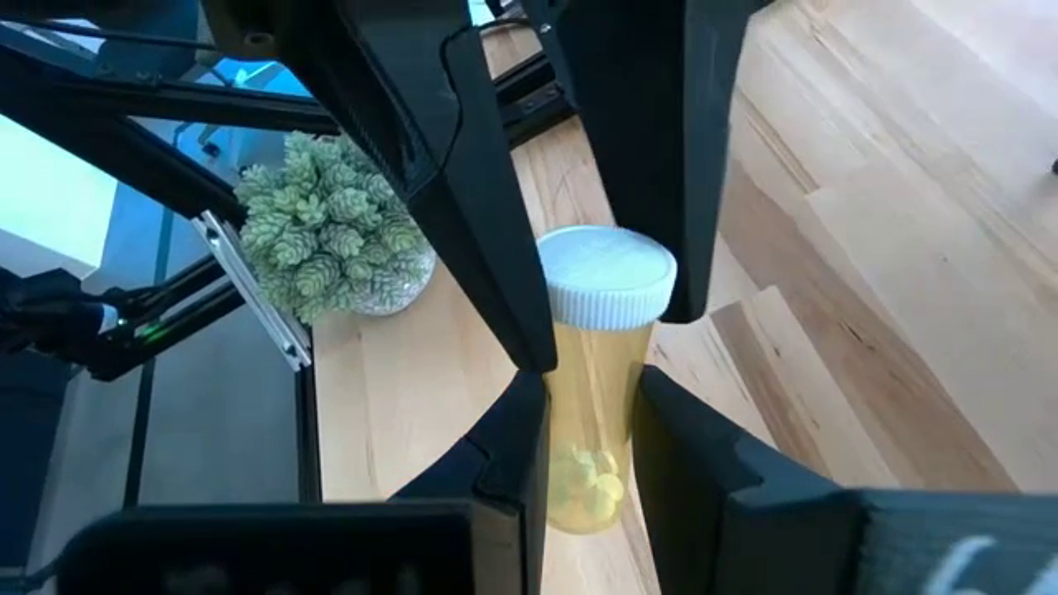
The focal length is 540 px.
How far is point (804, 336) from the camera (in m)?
0.311
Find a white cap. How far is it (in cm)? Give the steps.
Pixel: (607, 265)
Endpoints: (546, 277), (675, 277)
Apparent span = 675 - 546 = 129 px
Actual span ≈ 2.1 cm
Depth = focal length · actual span / apparent span = 540 · 2.1 / 129 = 8.8 cm
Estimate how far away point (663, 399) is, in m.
0.089
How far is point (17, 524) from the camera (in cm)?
179.8
